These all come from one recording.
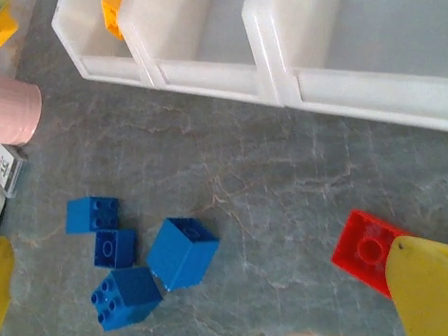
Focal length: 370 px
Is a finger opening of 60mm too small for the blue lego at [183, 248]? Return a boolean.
false
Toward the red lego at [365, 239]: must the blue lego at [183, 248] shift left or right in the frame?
right
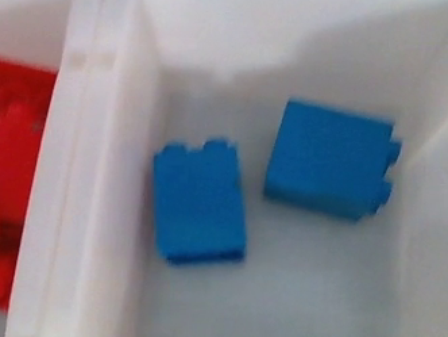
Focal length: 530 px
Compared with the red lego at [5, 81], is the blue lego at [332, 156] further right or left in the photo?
right
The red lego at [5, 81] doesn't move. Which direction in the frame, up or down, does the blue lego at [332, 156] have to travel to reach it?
up
